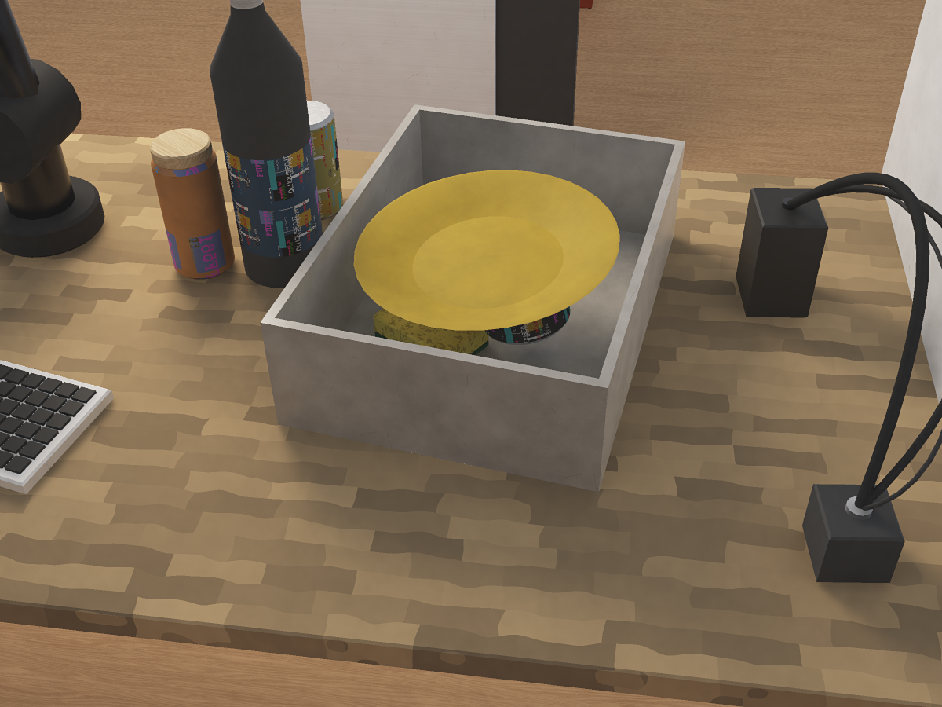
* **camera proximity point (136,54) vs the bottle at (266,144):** the bottle at (266,144)
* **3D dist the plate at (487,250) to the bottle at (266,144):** 235 mm
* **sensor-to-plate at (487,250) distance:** 1074 mm
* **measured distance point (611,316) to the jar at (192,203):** 440 mm
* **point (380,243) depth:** 1079 mm
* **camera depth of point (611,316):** 1139 mm
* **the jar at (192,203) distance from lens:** 1135 mm
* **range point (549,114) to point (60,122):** 1542 mm
